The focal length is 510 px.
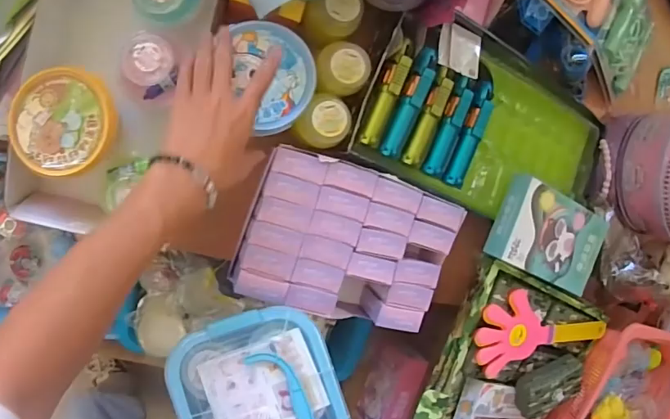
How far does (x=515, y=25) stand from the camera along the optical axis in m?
0.71

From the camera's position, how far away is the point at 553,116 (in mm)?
777

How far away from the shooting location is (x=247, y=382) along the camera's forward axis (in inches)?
21.16

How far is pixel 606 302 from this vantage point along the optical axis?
0.79 m

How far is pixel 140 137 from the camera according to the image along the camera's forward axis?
619 mm

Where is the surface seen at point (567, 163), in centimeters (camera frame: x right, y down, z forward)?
(39.2, -7.7, 77.7)

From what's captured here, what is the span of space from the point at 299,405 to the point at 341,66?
392 mm

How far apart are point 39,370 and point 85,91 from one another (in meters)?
0.34

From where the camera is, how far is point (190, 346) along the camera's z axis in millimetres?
535

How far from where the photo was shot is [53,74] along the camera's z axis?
500mm

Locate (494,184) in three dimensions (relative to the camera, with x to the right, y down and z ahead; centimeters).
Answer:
(23.2, -3.6, 70.6)

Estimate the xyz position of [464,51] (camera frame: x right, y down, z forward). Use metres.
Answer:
(0.187, -0.218, 0.668)

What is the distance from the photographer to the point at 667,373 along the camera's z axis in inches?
35.78

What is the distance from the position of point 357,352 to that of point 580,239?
432 mm

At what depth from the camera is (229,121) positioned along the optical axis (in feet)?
1.57
